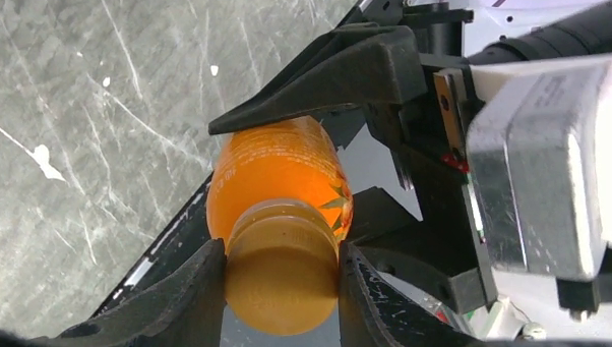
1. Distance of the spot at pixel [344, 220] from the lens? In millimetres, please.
about 180 mm
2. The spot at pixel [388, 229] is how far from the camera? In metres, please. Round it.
about 0.21 m
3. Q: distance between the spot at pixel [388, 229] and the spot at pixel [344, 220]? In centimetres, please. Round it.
about 4 cm
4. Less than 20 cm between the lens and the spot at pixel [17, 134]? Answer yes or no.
no
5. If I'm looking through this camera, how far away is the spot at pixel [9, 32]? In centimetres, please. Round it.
about 32 cm
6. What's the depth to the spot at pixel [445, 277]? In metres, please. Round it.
about 0.17 m
